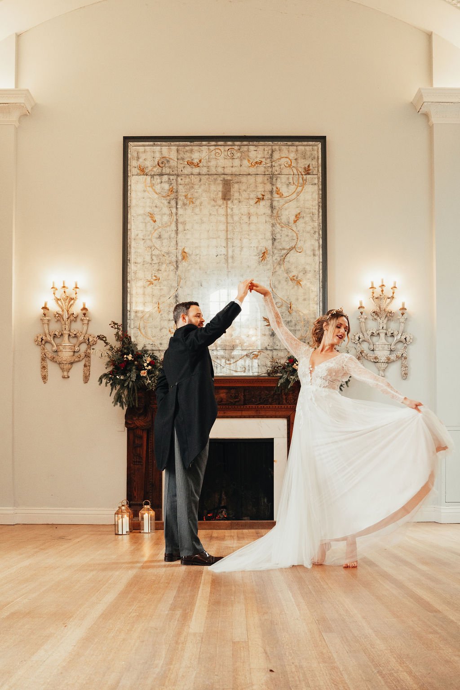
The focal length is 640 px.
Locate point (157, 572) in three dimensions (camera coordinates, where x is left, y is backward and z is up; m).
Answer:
(0.45, -4.03, -1.43)

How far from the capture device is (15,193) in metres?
6.80

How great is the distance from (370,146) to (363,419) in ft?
12.2

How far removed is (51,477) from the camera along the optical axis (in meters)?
6.59

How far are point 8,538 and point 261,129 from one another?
15.8 ft

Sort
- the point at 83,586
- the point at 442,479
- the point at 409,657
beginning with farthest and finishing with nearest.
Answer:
the point at 442,479, the point at 83,586, the point at 409,657

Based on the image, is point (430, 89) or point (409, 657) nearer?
point (409, 657)

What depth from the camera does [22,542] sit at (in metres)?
5.37

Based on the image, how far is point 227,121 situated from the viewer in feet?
22.7

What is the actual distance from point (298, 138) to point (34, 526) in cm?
484

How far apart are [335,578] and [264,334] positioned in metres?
3.29

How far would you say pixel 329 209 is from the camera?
688 centimetres

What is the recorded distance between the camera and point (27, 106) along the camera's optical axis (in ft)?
22.3

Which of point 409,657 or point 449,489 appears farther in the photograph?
point 449,489

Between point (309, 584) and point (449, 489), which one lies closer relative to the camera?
point (309, 584)

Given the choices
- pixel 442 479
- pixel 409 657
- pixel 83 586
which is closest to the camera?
pixel 409 657

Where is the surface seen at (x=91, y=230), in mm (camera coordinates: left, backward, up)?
(1467, -6812, 1219)

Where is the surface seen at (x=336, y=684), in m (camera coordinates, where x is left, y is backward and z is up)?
(-0.36, -2.16, -1.15)

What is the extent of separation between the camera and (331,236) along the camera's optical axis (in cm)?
685

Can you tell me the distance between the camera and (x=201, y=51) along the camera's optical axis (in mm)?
6988

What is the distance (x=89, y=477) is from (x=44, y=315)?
5.70 ft

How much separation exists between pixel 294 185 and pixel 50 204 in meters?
2.61

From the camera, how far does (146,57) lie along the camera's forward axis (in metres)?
6.98
